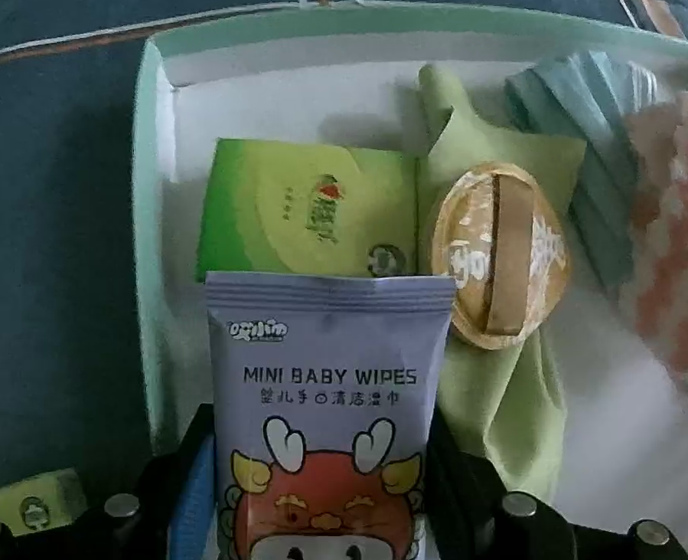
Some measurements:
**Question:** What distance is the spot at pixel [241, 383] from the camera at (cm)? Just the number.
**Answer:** 10.5

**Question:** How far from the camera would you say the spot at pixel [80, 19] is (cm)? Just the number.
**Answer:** 17.6

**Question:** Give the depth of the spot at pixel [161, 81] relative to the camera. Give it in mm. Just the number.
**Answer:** 149

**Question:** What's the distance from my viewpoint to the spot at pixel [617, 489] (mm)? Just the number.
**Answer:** 137

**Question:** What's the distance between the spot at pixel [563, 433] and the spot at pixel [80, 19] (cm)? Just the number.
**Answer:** 27.0

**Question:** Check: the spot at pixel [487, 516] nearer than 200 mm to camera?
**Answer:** yes

